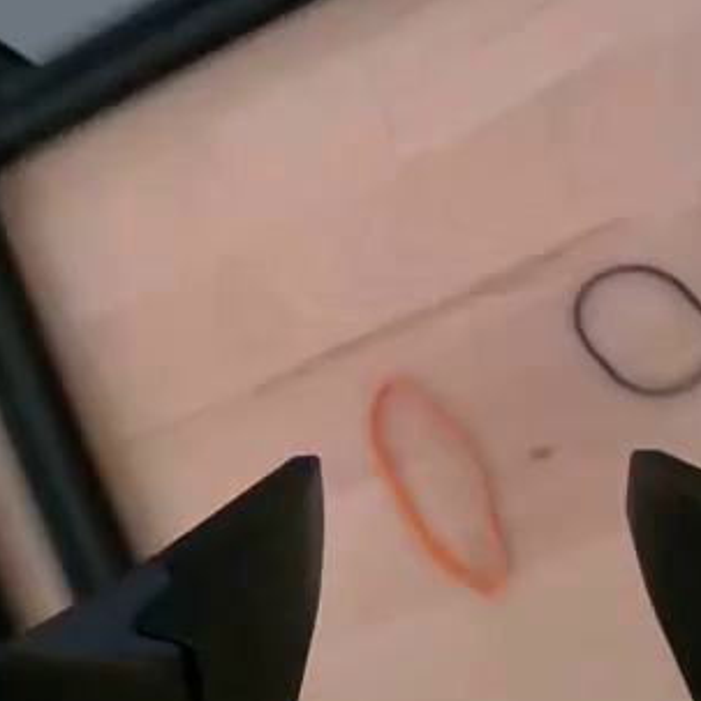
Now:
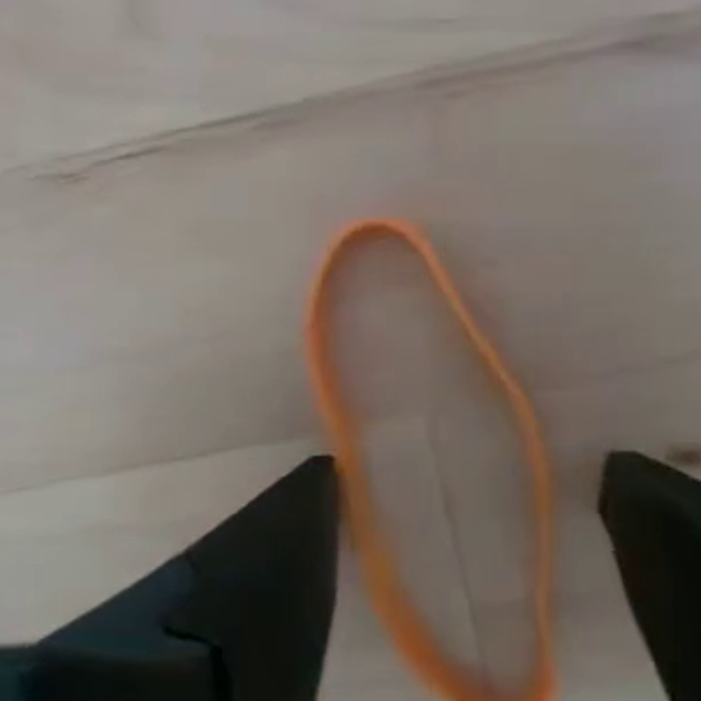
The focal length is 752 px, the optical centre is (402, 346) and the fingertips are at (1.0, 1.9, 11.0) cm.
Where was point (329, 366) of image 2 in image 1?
[379, 444]
